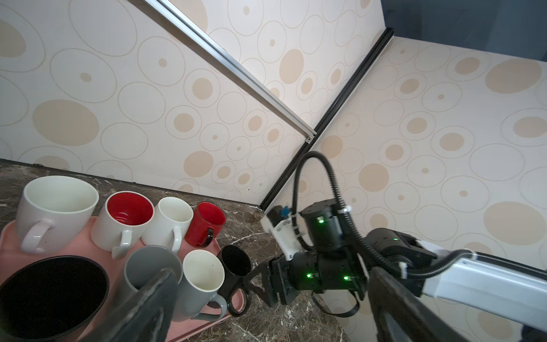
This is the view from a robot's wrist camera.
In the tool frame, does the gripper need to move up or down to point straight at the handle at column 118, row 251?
down

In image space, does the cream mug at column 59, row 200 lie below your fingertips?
no

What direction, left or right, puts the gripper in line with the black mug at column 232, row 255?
left

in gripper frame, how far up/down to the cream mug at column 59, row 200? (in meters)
down by 0.096 m

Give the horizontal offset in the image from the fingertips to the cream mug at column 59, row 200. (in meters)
left by 0.351 m

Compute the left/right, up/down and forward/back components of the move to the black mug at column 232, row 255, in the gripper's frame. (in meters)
left by 0.088 m, down by 0.284 m and forward by 0.262 m

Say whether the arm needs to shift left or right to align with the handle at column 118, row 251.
left

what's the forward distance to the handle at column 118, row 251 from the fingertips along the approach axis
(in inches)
7.3 in

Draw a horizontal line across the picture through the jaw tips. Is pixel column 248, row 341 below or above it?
below

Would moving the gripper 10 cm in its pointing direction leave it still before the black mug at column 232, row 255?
yes

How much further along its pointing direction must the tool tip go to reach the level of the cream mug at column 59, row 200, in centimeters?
20.9 cm

